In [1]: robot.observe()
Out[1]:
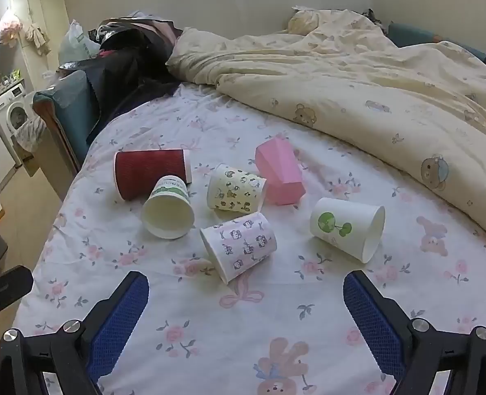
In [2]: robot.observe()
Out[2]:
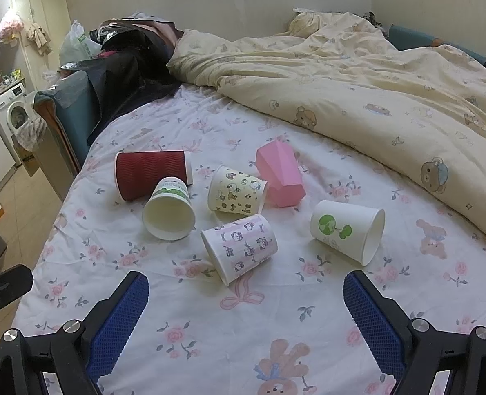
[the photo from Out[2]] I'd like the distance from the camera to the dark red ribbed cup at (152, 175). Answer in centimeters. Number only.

38.5

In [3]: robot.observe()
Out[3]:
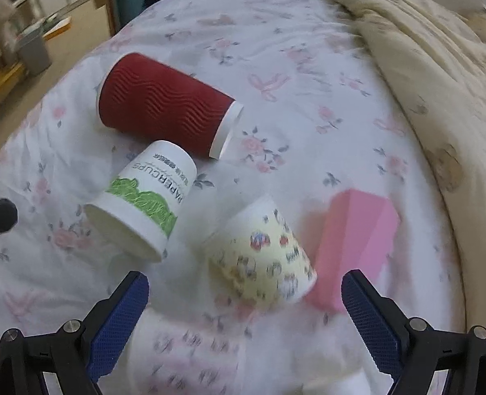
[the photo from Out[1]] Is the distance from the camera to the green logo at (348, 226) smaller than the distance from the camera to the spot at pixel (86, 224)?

Yes

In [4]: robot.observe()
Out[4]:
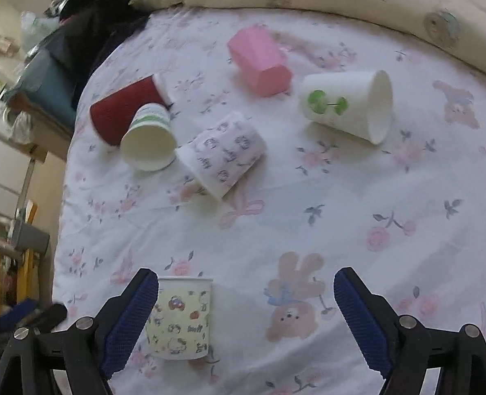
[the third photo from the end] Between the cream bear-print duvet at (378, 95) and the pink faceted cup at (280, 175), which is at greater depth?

cream bear-print duvet

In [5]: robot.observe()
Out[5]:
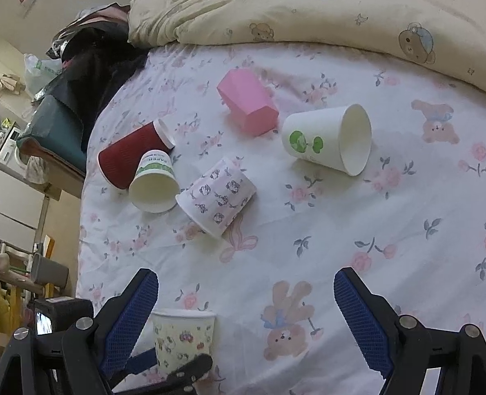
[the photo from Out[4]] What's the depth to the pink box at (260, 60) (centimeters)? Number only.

27.1

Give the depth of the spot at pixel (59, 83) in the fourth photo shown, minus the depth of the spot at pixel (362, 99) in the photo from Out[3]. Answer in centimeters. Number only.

16.6

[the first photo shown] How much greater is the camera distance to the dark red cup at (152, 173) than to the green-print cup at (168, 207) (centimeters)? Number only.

6.5

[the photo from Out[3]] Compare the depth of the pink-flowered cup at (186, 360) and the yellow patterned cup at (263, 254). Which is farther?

yellow patterned cup

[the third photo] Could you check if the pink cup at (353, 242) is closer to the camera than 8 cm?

No

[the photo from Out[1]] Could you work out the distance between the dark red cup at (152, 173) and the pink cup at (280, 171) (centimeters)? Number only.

20.1

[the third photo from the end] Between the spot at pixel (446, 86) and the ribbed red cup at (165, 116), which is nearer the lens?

ribbed red cup at (165, 116)

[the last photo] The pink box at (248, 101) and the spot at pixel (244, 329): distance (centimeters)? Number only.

27.1

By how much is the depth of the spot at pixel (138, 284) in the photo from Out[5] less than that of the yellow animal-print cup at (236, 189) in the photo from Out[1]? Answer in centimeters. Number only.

23.7

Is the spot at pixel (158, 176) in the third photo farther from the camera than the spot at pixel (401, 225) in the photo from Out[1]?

No

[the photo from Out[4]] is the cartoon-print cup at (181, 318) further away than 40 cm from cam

No

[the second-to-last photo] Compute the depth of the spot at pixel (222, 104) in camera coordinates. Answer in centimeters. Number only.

32.9

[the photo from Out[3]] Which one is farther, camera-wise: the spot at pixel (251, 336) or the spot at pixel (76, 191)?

spot at pixel (76, 191)

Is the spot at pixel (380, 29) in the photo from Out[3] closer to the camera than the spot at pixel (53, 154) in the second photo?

Yes

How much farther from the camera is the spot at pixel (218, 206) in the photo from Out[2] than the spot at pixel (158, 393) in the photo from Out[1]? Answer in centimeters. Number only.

16.3

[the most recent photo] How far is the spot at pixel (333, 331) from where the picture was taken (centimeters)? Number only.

18.4

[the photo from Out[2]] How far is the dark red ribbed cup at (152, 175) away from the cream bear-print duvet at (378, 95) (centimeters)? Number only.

49.7

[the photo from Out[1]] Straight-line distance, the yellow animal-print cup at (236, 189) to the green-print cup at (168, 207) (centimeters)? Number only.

9.2

